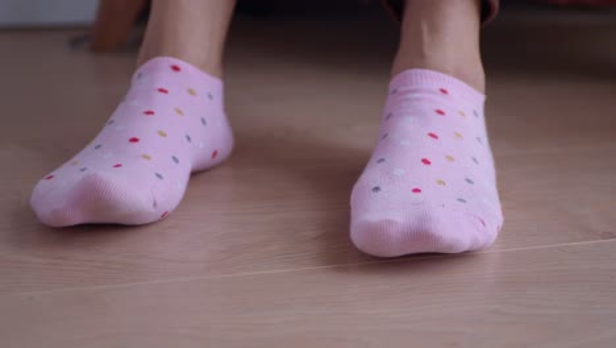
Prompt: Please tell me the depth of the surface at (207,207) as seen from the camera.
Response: 771 mm.

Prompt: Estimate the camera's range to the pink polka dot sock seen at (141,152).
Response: 749 mm.

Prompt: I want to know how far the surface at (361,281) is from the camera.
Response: 669 mm.

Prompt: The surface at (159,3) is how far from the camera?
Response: 830 mm.

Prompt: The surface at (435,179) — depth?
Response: 721 mm.

